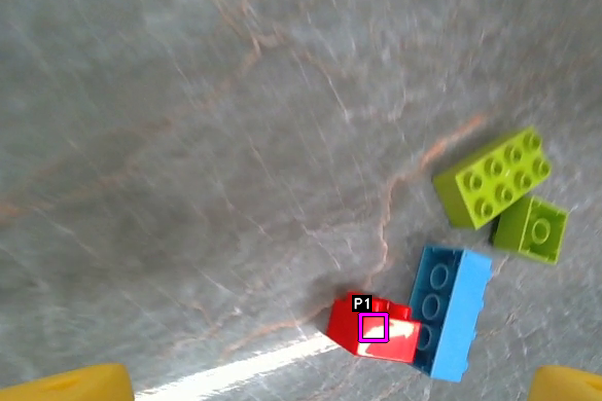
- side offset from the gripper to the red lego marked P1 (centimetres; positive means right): +1.9
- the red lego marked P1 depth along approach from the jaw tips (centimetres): 7.3
